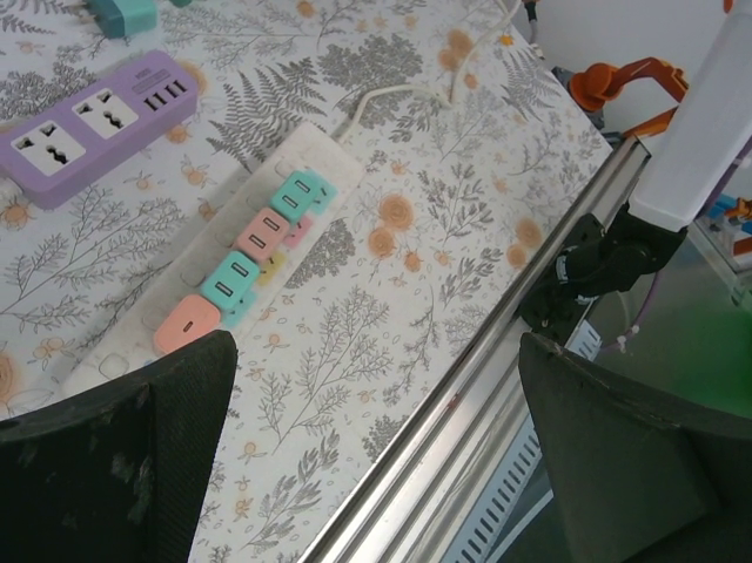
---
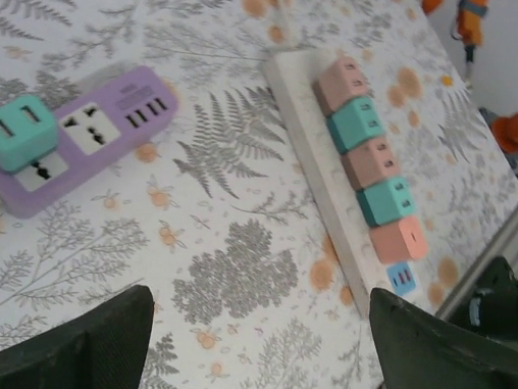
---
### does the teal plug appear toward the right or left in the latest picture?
left

